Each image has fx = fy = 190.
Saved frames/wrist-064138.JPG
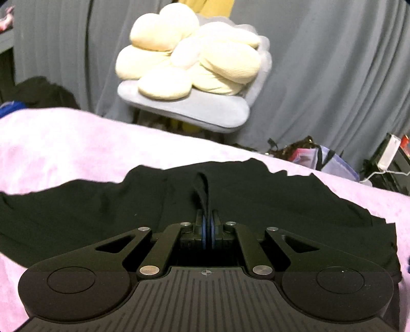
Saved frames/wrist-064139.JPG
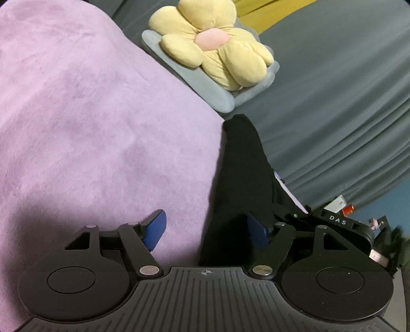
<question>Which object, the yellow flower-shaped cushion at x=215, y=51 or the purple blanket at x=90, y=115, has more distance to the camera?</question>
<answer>yellow flower-shaped cushion</answer>
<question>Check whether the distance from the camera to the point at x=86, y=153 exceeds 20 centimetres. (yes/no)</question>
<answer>No.</answer>
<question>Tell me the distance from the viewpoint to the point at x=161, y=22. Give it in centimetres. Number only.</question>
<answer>54</answer>
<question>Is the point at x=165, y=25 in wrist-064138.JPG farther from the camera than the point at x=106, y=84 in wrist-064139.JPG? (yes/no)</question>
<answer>Yes.</answer>
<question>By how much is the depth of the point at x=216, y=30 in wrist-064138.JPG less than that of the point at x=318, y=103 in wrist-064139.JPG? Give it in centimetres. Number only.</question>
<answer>32</answer>
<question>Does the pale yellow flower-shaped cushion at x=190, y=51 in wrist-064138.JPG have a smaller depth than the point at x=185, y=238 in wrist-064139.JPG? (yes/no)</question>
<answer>No.</answer>
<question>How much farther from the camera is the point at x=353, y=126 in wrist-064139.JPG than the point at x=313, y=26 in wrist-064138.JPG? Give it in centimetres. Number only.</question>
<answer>32</answer>
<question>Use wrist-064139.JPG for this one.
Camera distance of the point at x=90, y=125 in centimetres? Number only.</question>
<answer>14</answer>
